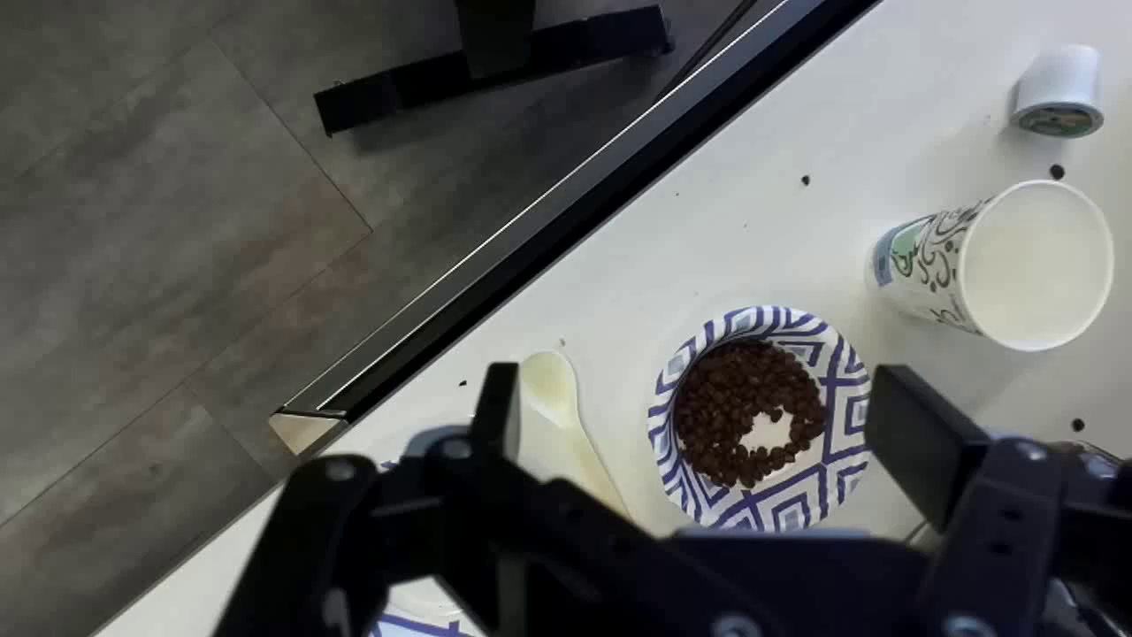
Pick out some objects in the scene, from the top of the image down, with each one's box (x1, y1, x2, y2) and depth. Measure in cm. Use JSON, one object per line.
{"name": "paper cup", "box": [870, 180, 1114, 351], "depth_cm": 35.6}
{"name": "patterned paper bowl", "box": [647, 306, 870, 532], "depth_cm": 43.6}
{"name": "white plastic spoon", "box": [520, 351, 629, 518], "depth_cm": 43.3}

